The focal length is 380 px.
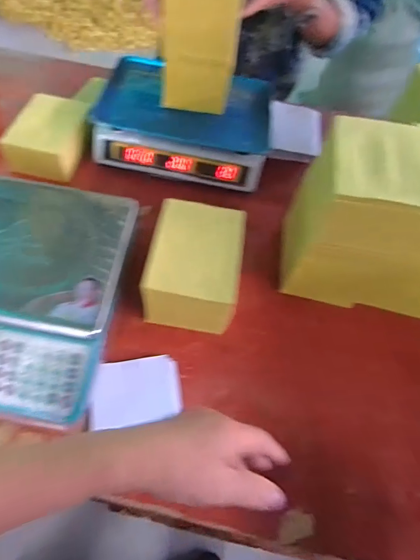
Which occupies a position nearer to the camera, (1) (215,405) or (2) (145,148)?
(1) (215,405)

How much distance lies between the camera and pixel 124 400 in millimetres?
509

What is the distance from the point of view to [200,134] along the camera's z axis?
2.282 feet

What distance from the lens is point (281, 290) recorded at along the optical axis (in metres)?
0.648

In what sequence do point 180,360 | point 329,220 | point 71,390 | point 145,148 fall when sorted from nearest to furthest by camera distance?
point 71,390, point 329,220, point 180,360, point 145,148

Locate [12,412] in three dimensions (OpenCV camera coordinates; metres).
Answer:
(-0.246, 0.163, 0.459)

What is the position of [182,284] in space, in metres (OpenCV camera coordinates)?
(-0.038, 0.004, 0.492)

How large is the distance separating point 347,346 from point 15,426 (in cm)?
47.8

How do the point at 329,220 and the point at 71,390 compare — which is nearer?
the point at 71,390

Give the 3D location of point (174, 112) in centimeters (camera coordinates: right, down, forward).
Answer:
(-7.0, -32.2, 70.4)

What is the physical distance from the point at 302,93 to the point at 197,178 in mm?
1823

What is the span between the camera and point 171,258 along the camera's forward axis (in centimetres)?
50.1

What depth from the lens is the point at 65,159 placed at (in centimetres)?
65.6

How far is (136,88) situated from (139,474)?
66.3 cm

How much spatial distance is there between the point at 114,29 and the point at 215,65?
7.313 feet

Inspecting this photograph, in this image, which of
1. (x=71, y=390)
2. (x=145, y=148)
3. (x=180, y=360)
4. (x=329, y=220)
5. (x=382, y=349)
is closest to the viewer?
(x=71, y=390)

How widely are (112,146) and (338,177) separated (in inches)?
16.08

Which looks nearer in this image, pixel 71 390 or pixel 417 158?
pixel 71 390

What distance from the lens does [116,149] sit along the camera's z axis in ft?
2.243

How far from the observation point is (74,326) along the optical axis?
45.5cm

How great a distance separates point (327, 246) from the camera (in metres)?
0.548

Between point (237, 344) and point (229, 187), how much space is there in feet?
1.014

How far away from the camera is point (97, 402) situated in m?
0.498
